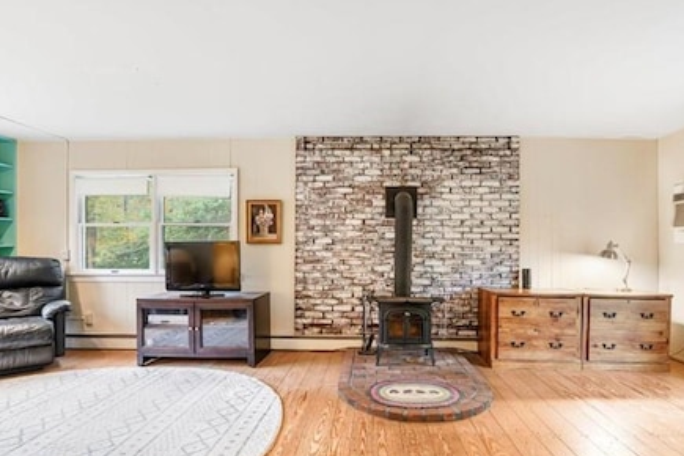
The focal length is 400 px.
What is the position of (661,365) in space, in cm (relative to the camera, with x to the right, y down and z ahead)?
(313, 135, 360)

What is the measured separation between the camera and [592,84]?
309 cm

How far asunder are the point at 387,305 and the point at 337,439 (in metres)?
1.74

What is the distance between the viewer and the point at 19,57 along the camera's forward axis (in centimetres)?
295

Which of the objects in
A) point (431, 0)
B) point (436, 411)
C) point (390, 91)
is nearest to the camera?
point (431, 0)

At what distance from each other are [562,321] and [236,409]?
3120 mm

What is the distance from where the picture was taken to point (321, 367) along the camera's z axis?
12.8 ft

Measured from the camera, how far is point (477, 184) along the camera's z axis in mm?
4513

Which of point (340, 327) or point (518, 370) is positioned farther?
point (340, 327)

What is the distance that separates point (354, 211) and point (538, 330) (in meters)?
2.32

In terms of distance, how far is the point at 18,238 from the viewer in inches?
195

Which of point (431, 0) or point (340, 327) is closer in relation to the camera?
point (431, 0)

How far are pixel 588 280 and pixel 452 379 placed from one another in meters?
2.21

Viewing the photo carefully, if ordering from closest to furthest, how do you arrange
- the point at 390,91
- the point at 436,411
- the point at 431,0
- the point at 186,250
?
the point at 431,0 → the point at 436,411 → the point at 390,91 → the point at 186,250

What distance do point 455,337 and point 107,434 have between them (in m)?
3.37

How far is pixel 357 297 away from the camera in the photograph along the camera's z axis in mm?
4535

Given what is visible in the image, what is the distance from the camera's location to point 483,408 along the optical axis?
2.79 meters

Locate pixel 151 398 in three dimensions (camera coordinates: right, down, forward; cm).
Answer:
(-149, 136, 313)

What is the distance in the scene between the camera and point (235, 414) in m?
2.78

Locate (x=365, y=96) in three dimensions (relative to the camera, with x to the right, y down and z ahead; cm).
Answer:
(22, -109, 346)

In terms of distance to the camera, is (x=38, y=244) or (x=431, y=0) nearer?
(x=431, y=0)

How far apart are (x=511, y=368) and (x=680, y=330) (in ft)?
6.26

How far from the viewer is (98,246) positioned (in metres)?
4.93
